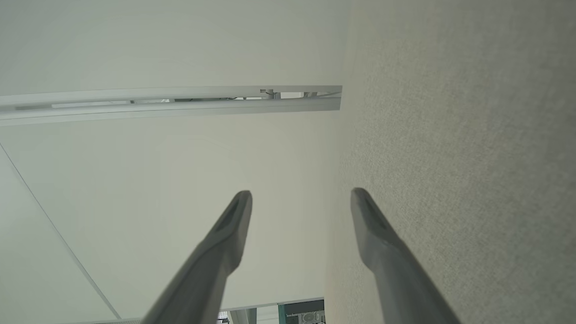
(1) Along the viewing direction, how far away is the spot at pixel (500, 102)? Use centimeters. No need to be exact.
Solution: 10cm
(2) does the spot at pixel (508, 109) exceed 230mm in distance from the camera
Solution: no
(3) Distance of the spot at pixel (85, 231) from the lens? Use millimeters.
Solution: 779mm
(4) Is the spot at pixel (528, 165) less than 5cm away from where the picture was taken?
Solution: no
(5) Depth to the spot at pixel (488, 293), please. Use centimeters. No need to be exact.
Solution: 11cm
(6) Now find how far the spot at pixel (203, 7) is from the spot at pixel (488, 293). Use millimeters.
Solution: 704mm
